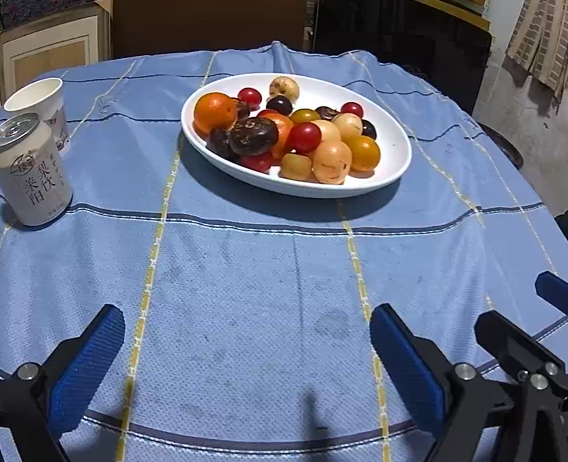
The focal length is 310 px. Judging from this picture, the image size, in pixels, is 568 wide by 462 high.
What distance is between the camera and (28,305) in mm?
162

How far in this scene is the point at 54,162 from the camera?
19.6 centimetres

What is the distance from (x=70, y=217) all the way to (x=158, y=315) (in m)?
0.13

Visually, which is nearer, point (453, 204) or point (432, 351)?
point (432, 351)

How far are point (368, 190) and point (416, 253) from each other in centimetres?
7.3

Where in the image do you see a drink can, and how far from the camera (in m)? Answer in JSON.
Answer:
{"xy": [29, 173], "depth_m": 0.172}

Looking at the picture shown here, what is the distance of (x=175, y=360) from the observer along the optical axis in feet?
0.55

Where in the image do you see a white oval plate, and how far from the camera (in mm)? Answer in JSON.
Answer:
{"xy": [392, 130], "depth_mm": 345}

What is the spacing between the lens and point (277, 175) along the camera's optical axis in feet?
0.93

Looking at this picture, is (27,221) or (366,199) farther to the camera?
(366,199)

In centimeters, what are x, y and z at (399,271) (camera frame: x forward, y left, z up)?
(24.0, -9.7, -3.4)

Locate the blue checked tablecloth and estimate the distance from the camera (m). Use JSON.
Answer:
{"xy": [251, 254], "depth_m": 0.228}

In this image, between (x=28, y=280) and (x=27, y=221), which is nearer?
(x=28, y=280)

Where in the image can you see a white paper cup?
[41, 106]

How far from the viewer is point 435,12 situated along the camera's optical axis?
0.99 meters

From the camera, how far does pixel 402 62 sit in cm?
117.2

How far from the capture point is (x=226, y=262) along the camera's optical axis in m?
0.22

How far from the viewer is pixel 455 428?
0.164 ft

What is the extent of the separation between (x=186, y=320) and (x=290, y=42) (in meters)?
1.29

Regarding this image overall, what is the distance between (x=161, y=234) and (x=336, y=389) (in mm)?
172

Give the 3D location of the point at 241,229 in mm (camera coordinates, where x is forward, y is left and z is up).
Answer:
(242, 34, 1)
